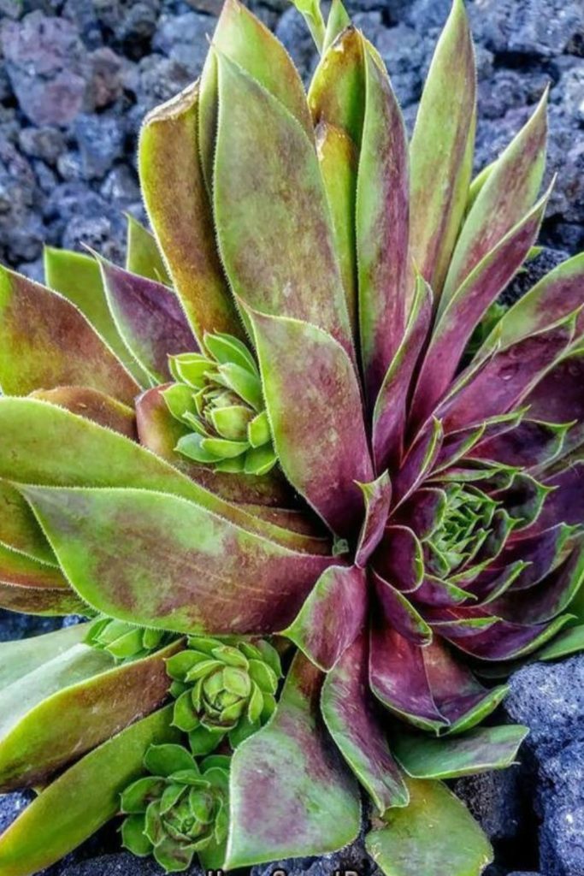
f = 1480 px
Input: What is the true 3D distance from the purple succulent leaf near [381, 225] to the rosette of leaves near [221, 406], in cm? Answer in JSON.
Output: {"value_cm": 4.9}
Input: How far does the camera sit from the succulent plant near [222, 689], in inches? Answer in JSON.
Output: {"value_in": 10.6}
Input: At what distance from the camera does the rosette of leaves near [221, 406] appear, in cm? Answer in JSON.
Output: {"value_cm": 27.5}
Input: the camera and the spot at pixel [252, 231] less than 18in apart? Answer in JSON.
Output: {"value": true}
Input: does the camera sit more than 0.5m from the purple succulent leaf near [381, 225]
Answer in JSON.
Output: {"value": false}
